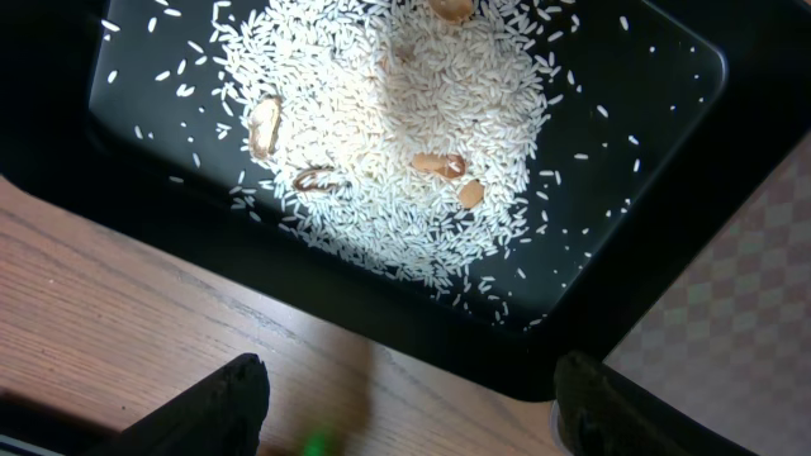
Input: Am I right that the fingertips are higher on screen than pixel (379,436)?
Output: Yes
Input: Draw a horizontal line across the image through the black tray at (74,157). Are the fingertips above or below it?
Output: Below
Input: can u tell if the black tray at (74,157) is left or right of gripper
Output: Left
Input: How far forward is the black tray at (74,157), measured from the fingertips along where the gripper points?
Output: 10.4cm
